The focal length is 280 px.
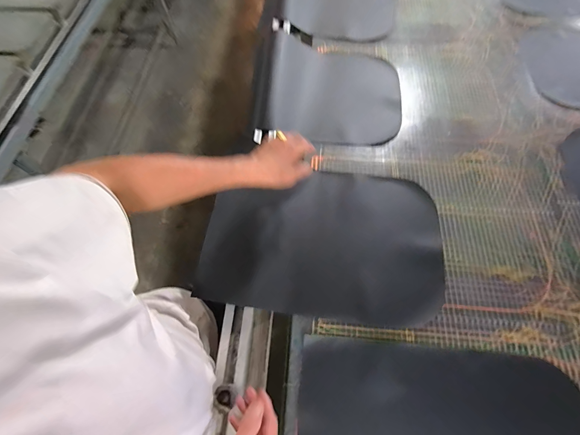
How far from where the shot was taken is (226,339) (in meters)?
0.490

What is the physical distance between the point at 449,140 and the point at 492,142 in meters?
0.097

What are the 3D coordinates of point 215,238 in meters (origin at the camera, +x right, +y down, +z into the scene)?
(-0.140, 0.039, 0.526)

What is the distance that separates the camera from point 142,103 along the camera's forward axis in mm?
1654

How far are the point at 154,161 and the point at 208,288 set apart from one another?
25.1 cm

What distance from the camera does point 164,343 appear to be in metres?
0.271

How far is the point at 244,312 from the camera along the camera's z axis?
1.663 feet

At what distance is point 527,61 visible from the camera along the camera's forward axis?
0.838 meters

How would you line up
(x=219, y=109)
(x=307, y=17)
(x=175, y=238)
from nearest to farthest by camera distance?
(x=307, y=17), (x=175, y=238), (x=219, y=109)

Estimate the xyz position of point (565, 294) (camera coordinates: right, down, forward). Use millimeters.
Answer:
(521, 145, 533)

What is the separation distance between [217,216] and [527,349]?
23.61 inches

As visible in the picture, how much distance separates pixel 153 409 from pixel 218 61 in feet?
6.103

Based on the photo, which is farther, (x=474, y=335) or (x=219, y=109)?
(x=219, y=109)

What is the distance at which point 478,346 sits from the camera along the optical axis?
1.638 ft

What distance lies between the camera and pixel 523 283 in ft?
1.786

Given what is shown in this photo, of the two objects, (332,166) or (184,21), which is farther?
(184,21)

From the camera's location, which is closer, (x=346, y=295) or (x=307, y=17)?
(x=346, y=295)

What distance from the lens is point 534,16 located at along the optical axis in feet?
2.791

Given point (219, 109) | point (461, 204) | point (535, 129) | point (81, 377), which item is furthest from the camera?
point (219, 109)

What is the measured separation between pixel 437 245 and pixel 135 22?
2497mm

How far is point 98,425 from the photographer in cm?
16.0

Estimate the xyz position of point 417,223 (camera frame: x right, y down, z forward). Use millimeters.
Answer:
(268, 12, 591)

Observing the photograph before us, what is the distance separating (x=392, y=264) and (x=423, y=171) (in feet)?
0.820
